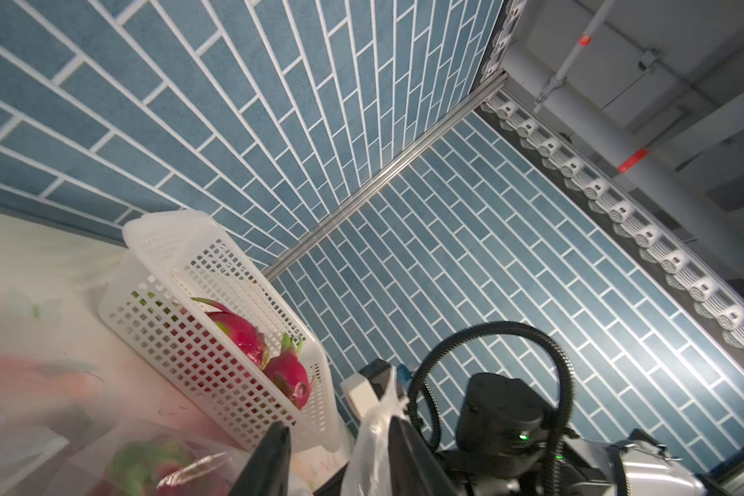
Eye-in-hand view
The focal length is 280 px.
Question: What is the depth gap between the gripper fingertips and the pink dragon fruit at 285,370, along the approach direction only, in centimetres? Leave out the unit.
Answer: 23.0

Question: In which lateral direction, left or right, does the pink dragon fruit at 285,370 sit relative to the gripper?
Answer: left

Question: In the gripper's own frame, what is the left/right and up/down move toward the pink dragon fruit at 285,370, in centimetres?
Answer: 7.6 left, 21.9 down

